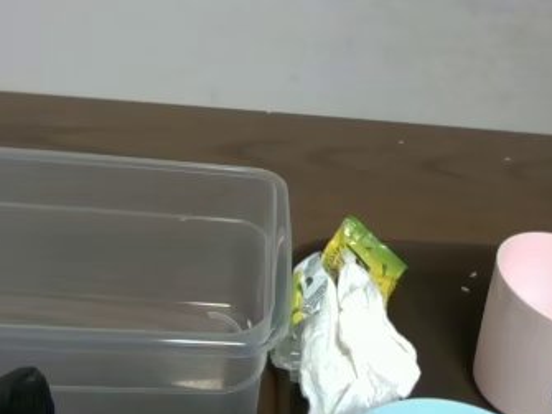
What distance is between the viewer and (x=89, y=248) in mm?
323

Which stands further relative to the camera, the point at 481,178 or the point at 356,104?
the point at 356,104

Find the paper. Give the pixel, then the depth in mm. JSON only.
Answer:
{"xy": [351, 360], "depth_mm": 272}

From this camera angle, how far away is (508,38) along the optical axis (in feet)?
1.87

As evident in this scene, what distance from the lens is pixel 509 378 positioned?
0.27m

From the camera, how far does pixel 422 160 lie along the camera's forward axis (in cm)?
54.4

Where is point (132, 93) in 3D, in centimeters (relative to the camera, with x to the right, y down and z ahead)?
(-15.8, -12.6, 60.2)

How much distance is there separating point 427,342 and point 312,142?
0.28 meters

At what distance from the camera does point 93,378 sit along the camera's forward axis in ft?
0.70

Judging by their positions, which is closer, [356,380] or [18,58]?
[356,380]

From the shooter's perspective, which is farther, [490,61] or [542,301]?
[490,61]

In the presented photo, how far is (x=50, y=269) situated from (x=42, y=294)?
0.065 feet

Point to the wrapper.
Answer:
[363, 256]

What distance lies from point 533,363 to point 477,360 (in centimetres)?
4.5

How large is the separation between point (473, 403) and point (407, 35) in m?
0.41

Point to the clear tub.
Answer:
(23,286)

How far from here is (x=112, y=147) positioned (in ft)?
1.68

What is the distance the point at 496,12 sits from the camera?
1.824 ft

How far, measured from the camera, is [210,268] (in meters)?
0.33

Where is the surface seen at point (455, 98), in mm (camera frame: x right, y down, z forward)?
(208, -126, 606)
